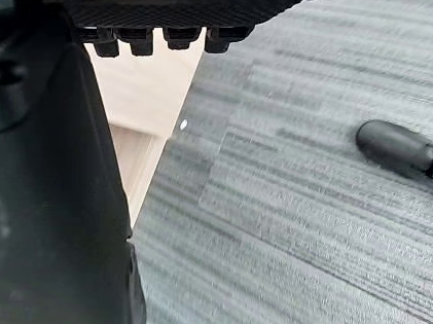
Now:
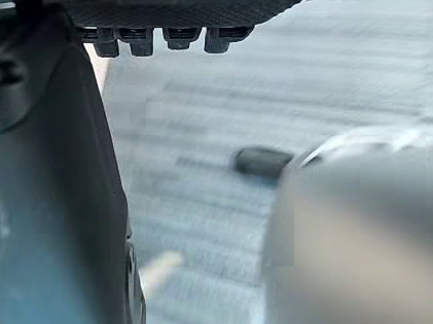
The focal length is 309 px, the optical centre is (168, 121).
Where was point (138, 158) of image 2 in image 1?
[235, 124]
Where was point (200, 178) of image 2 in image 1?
[302, 154]
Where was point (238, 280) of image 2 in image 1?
[329, 269]
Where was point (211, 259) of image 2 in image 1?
[301, 241]
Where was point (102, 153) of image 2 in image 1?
on the gripper
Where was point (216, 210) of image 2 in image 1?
[316, 191]
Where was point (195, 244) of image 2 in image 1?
[285, 222]
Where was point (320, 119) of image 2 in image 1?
out of view
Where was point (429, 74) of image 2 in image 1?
out of view
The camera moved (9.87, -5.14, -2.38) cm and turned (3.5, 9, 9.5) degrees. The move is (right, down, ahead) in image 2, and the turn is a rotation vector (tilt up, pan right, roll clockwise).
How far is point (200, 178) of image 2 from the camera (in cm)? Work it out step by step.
In image 1: (302, 154)
Lens distortion: small
Without the rotation = (302, 154) rotated by (-3.5, -9, -9.5) degrees = (253, 153)
Shift in x = 253 - 200 = 53 px
Pixels from centre = 253 - 168 = 85 px
Depth = (focal length * move right - pixels from centre * move ahead) / shift = (309 * 9.87 - 85 * (-2.38)) / 53 = (3049.83 - (-202.3)) / 53 = 3252.13 / 53 = 61.4 cm
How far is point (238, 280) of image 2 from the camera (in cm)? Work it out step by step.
In image 1: (329, 269)
Lens distortion: small
Without the rotation = (329, 269) rotated by (-3.5, -9, -9.5) degrees = (297, 257)
Shift in x = 297 - 238 = 59 px
Pixels from centre = 297 - 168 = 129 px
Depth = (focal length * move right - pixels from centre * move ahead) / shift = (309 * 9.87 - 129 * (-2.38)) / 59 = (3049.83 - (-307.02)) / 59 = 3356.85 / 59 = 56.9 cm
